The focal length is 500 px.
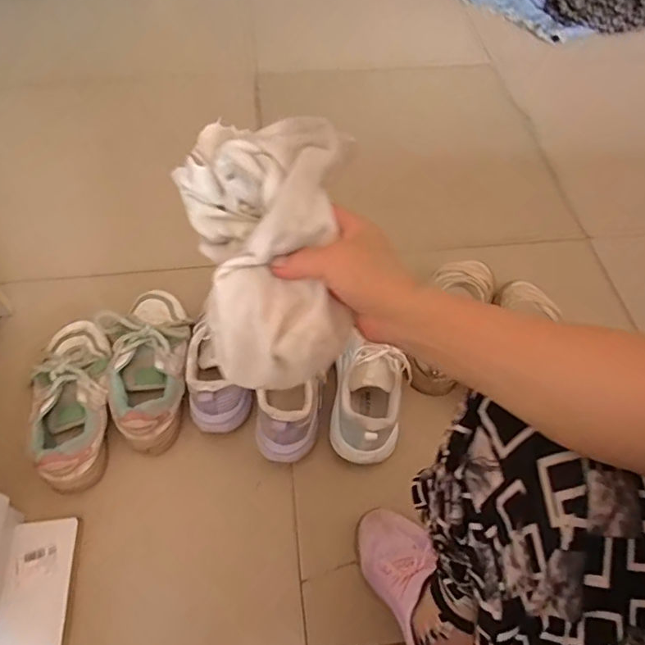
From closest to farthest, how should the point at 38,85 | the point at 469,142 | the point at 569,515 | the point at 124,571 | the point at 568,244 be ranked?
the point at 569,515
the point at 124,571
the point at 568,244
the point at 469,142
the point at 38,85

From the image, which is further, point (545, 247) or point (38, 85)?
point (38, 85)

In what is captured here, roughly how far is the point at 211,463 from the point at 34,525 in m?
0.230

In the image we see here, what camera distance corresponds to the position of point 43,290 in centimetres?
87.7

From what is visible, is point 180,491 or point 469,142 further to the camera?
point 469,142

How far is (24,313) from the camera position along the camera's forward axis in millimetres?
841

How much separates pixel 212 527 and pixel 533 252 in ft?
2.342

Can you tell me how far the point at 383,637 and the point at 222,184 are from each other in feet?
1.772

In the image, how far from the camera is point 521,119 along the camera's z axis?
111.3cm

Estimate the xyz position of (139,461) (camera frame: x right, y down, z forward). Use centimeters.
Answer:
(-25.5, 19.3, 69.8)

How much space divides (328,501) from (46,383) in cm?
42.8

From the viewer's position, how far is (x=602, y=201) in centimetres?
103.9

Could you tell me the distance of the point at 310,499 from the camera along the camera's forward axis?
680mm

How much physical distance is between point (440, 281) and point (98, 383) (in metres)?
0.551

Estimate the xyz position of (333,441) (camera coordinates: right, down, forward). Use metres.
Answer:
(0.015, 0.170, 0.715)

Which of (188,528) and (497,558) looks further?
(188,528)

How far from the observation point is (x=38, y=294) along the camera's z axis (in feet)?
2.849

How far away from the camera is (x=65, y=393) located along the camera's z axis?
705 millimetres

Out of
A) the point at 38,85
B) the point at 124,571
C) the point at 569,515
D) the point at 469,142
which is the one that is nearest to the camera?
the point at 569,515

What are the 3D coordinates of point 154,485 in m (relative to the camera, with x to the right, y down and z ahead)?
(-0.230, 0.223, 0.684)

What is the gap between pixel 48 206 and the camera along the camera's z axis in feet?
3.887

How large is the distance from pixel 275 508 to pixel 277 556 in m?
0.060

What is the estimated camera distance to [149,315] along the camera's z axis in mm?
784
